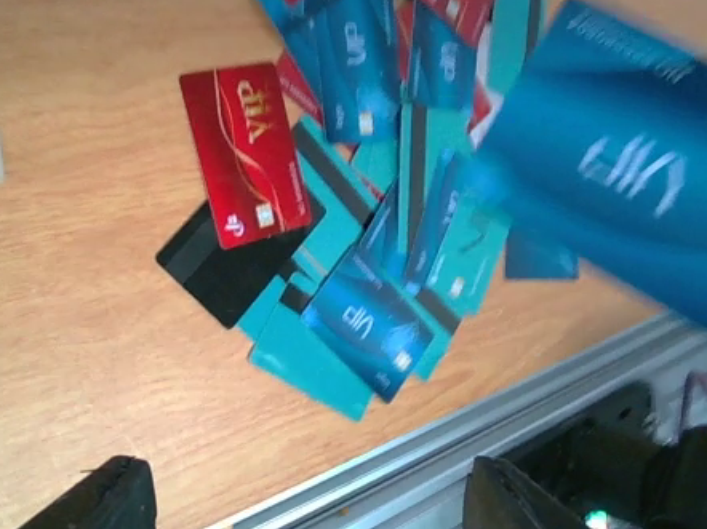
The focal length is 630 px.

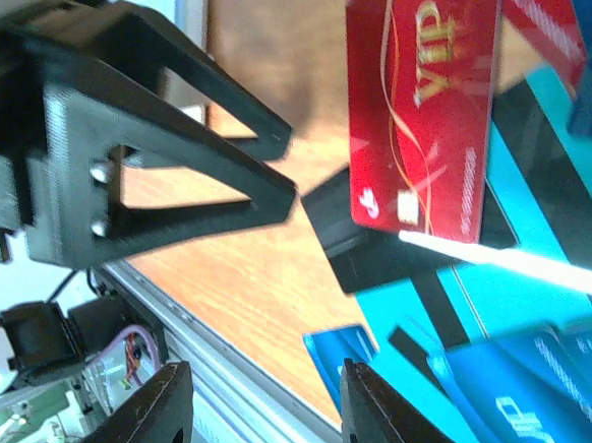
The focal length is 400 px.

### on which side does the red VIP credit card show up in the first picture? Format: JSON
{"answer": "left"}

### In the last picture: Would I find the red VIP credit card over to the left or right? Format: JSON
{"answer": "right"}

